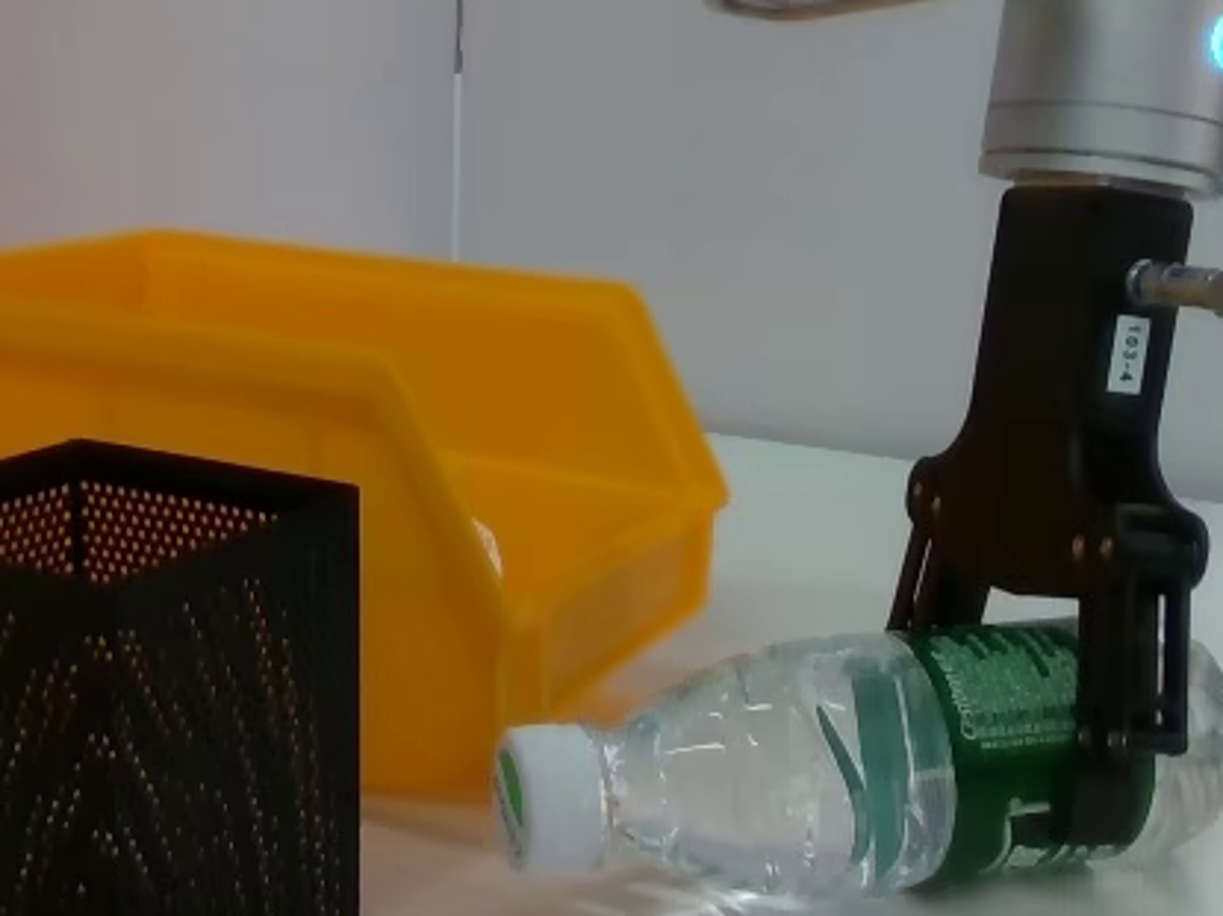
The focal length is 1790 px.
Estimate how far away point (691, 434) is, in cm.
54.8
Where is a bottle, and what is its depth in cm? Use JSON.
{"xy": [879, 761], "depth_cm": 41.2}
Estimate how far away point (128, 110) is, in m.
0.68
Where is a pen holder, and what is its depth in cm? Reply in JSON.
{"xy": [86, 649], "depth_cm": 29.5}
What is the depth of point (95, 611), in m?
0.29
